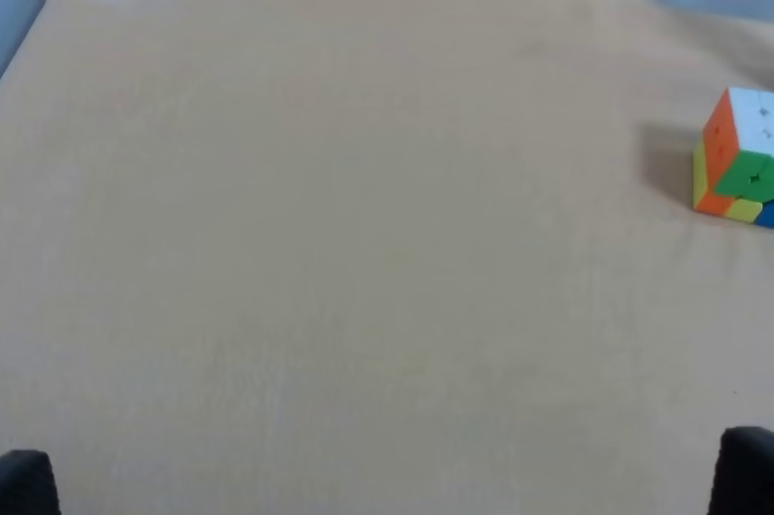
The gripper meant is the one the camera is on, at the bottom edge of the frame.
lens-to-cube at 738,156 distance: 44.6 centimetres
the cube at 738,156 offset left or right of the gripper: right by 21.0 centimetres
